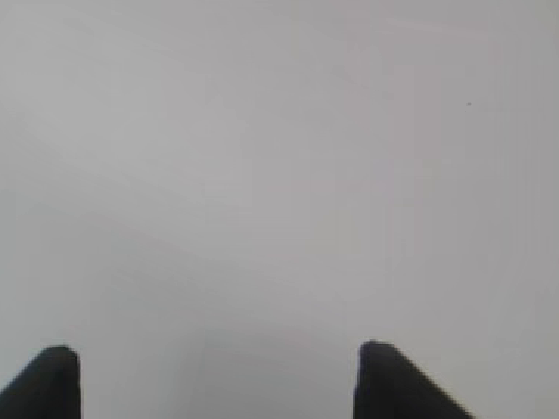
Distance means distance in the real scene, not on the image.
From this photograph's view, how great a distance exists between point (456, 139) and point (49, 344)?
0.225 meters

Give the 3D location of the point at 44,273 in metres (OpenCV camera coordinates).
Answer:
(-0.113, 0.031, 0.340)

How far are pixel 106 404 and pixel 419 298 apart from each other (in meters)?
0.164

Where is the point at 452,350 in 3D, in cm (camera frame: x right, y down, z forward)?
(8.6, 7.1, 38.0)

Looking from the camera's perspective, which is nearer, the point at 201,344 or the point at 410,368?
the point at 410,368

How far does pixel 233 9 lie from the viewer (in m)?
0.350

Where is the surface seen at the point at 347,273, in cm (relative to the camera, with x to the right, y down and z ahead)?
(3.4, 3.2, 36.8)

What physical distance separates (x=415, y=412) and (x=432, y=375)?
0.965 ft

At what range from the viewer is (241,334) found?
35.9cm

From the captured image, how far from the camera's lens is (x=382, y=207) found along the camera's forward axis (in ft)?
1.211

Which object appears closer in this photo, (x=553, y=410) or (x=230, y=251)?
(x=230, y=251)

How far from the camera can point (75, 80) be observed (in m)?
0.338

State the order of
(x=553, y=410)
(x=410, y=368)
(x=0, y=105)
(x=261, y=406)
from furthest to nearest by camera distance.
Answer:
(x=553, y=410) → (x=261, y=406) → (x=0, y=105) → (x=410, y=368)

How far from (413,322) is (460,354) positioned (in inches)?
1.17

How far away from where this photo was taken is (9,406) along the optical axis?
92 mm

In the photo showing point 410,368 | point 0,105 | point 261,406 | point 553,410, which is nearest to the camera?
point 410,368

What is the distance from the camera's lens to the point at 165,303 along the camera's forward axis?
0.352m

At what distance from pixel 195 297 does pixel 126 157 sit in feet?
0.251

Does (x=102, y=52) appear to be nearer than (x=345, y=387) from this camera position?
Yes

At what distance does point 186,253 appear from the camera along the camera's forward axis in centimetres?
35.2

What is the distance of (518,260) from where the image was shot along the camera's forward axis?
383 mm

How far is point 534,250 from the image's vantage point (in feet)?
1.262
